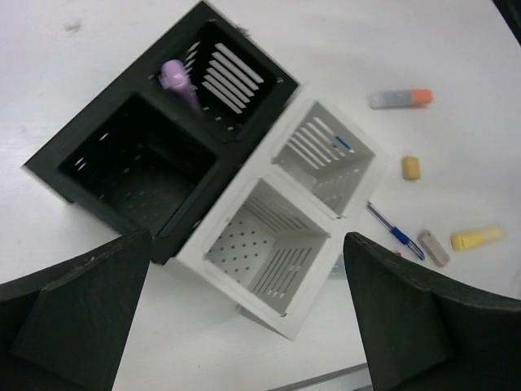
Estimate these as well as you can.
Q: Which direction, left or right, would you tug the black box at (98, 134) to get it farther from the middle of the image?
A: left
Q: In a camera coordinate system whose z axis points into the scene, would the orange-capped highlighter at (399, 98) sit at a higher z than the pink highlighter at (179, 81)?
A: yes
